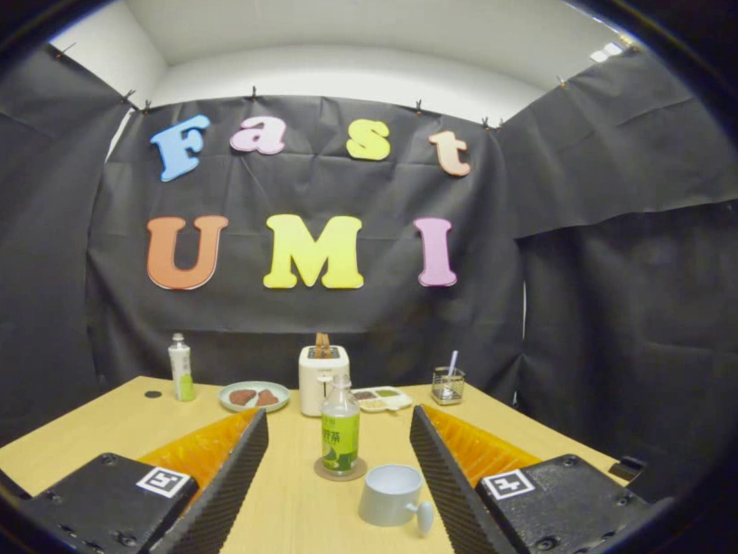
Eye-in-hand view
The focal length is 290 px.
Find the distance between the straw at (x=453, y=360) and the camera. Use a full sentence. The estimated depth of the straw at (x=453, y=360) from the camera is 82 cm.
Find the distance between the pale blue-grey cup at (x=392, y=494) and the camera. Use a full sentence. The estimated depth of the pale blue-grey cup at (x=392, y=494) from the camera is 24 cm.
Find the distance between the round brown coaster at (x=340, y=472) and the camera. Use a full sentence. The estimated depth of the round brown coaster at (x=340, y=472) from the camera is 37 cm.
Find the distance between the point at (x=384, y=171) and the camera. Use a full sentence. The estimated depth of the point at (x=384, y=171) from the camera is 113 cm.
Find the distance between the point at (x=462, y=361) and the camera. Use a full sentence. The estimated depth of the point at (x=462, y=361) from the camera is 106 cm.
